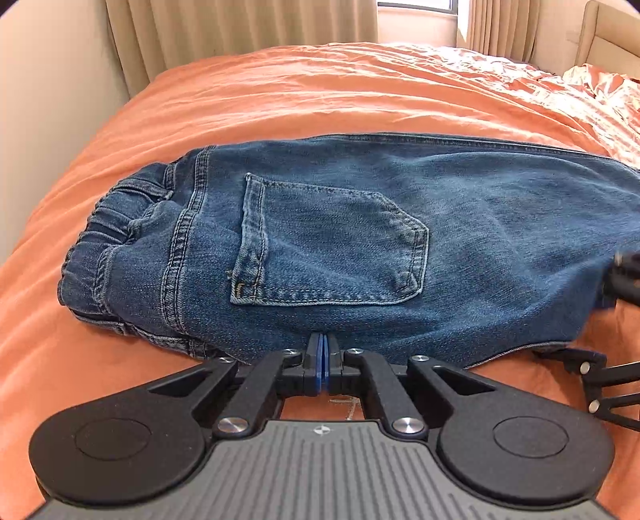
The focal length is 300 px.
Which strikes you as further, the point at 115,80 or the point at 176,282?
the point at 115,80

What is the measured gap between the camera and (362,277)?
0.600 feet

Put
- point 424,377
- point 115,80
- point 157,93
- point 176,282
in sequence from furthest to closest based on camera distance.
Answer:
point 115,80 → point 157,93 → point 176,282 → point 424,377

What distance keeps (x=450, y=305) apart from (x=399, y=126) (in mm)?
264

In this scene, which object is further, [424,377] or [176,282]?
[176,282]

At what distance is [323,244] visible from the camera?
20.1 cm

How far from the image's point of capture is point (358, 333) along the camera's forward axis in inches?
6.11

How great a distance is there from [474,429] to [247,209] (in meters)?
0.189

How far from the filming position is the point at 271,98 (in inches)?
16.61

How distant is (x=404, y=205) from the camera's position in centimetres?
23.2

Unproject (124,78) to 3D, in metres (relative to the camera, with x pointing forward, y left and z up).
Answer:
(1.179, 1.139, 1.087)

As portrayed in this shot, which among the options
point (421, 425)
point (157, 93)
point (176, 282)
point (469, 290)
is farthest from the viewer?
point (157, 93)

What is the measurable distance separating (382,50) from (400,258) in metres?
0.858

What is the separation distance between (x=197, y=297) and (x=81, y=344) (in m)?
0.124

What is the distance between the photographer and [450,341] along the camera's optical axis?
15.1 cm

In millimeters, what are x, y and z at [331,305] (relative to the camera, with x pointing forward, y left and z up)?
(157, -6, -21)

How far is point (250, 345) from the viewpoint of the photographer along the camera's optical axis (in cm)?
14.5

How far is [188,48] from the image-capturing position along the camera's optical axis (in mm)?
1153

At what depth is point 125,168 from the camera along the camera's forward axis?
30.5cm

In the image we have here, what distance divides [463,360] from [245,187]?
0.197 m

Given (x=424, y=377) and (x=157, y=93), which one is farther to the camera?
(x=157, y=93)

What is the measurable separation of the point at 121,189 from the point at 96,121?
133.0 cm

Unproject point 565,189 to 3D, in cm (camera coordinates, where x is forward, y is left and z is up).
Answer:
(27.0, -30.7, 9.7)
